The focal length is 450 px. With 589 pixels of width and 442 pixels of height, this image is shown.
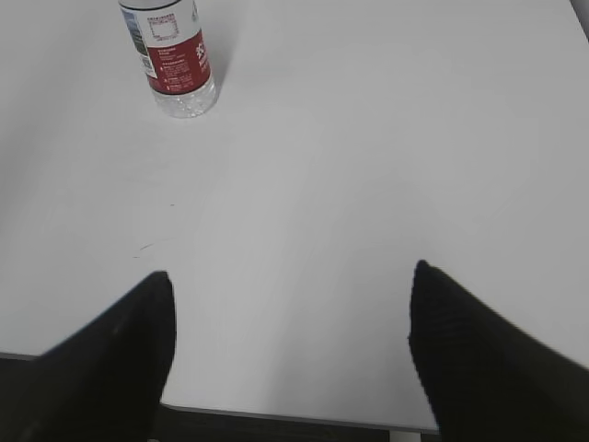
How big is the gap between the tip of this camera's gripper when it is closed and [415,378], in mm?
238

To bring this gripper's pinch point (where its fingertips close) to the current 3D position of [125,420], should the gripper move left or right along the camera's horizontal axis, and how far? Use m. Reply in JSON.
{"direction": "left", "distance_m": 0.033}

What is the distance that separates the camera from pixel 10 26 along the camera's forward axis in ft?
1.865

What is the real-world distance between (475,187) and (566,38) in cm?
26.6

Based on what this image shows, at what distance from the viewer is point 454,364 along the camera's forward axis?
9.3 cm

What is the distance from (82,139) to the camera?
45.7cm

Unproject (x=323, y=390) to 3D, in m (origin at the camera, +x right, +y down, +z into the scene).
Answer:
(0.019, 0.130, 0.317)

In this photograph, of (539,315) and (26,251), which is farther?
(26,251)

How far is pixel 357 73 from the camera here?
507 millimetres

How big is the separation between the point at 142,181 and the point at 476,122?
334 mm

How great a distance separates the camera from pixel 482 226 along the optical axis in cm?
39.0

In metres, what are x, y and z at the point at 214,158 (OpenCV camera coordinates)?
(-0.080, -0.044, 0.440)

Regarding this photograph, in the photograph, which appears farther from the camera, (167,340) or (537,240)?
(537,240)

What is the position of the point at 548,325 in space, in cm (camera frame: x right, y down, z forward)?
(18.8, 9.0, 34.0)

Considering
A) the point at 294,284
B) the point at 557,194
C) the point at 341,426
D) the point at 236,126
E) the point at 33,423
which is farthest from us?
the point at 236,126

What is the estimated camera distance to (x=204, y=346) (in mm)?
336

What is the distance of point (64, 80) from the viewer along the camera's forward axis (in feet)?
1.670

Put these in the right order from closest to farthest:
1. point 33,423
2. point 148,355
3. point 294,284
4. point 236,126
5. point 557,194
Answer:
point 33,423, point 148,355, point 294,284, point 557,194, point 236,126

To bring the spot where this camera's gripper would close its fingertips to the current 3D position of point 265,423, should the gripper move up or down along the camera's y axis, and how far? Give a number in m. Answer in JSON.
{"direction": "down", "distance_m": 0.125}

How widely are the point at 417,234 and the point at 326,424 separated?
0.168 m

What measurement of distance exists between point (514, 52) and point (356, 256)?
1.078 feet

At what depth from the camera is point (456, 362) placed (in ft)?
0.302

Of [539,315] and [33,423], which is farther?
[539,315]

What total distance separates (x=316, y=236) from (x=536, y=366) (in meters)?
0.314

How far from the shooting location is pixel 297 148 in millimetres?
446

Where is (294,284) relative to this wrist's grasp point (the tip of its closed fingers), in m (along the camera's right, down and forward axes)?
(-0.001, 0.039, 0.242)

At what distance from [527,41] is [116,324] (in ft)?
1.894
